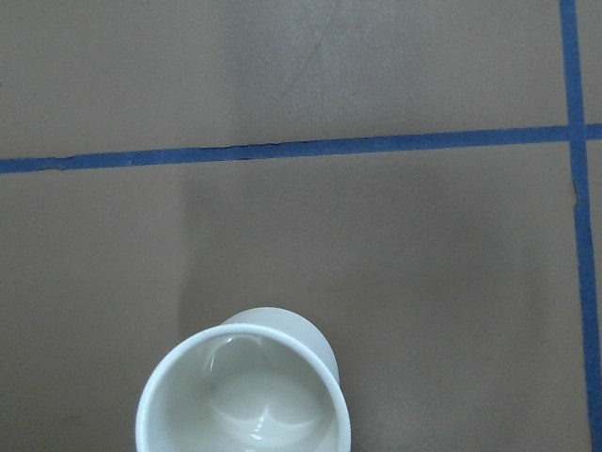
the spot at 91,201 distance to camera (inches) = 11.5
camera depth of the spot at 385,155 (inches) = 11.0
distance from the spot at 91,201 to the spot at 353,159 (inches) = 6.9
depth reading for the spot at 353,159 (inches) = 11.1
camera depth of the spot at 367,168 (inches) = 11.0
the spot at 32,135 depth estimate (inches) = 11.7
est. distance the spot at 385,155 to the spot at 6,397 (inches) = 11.7
